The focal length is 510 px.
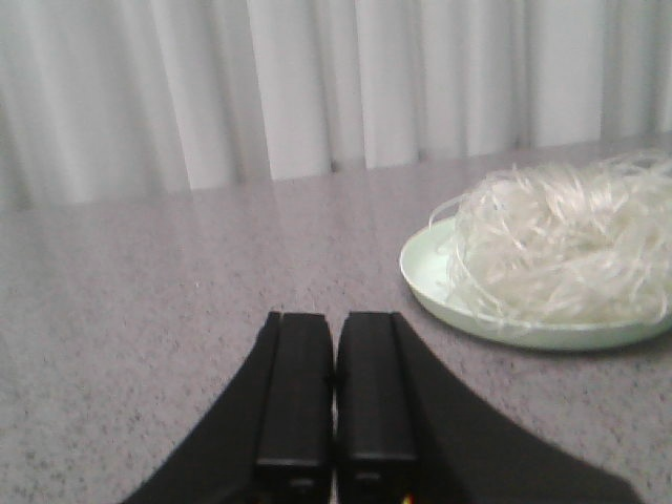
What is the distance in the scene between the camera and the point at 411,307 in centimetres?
33.9

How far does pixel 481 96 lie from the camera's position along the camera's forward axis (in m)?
0.677

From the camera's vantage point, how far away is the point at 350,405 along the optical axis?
0.086 m

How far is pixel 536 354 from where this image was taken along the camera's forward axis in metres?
0.276

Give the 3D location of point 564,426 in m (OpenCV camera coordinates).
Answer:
(0.099, 0.086, 0.225)

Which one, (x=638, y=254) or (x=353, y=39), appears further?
(x=353, y=39)

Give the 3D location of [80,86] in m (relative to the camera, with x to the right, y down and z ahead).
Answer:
(-0.337, -0.187, 0.682)

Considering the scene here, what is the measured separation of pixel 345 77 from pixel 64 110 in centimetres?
37.7

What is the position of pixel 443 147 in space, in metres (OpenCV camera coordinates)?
(0.150, -0.114, 0.724)

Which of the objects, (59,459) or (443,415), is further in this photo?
(59,459)

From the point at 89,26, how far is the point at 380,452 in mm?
726

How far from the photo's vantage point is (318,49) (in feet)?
2.223

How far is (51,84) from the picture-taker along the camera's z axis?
677 millimetres

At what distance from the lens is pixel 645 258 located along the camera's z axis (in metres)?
0.260

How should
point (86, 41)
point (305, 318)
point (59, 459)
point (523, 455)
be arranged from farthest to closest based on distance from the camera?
point (86, 41) > point (59, 459) > point (305, 318) > point (523, 455)

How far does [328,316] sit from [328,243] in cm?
13.2

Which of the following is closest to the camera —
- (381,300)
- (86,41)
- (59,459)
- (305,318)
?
(305,318)

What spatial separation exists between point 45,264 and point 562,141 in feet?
2.101

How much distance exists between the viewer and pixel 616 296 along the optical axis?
0.838ft

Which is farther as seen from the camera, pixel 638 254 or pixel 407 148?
pixel 407 148

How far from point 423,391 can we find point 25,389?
30.2 cm

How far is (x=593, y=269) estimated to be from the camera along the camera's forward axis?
265mm
